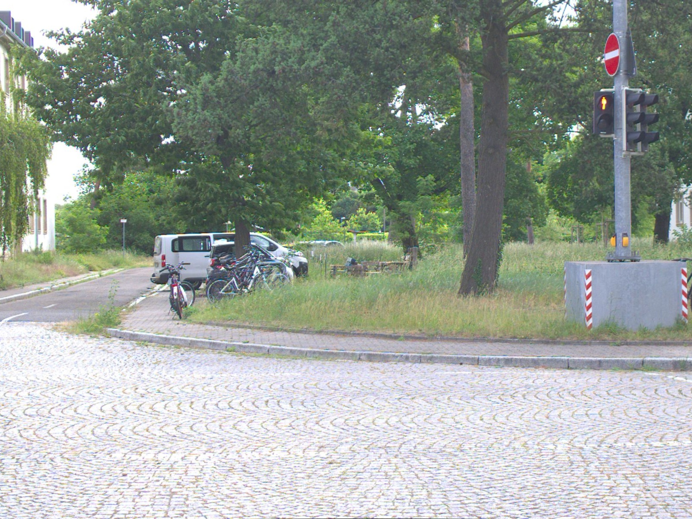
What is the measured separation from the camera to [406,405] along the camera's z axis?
1319 centimetres

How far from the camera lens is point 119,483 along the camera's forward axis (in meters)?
9.32

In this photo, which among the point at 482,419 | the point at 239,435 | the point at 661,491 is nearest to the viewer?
the point at 661,491

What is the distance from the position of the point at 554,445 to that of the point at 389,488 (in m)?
2.07

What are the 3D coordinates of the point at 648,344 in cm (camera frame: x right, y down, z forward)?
(400, 112, 1954)

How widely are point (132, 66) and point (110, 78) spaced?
0.92m

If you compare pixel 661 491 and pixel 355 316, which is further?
pixel 355 316

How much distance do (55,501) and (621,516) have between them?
325 centimetres

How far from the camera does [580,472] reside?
31.4 feet

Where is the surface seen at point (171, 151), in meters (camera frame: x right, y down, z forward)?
(-4.84, -2.98, 41.18)

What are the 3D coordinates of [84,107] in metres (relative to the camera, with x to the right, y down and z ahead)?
(-7.05, -4.08, 40.01)

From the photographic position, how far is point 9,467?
33.0 ft

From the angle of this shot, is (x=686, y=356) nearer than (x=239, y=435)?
No

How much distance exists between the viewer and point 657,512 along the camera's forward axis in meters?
8.25

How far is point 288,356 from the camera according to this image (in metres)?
20.0

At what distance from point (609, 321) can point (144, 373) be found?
675 centimetres

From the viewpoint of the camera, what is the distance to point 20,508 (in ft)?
27.7

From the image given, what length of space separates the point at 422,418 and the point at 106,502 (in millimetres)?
4158

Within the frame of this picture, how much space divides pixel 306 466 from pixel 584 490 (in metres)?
2.08

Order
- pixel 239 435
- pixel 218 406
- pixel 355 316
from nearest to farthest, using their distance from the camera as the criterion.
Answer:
pixel 239 435 → pixel 218 406 → pixel 355 316

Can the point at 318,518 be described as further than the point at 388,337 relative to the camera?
No

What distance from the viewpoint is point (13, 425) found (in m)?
12.0

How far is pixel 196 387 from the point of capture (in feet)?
49.1
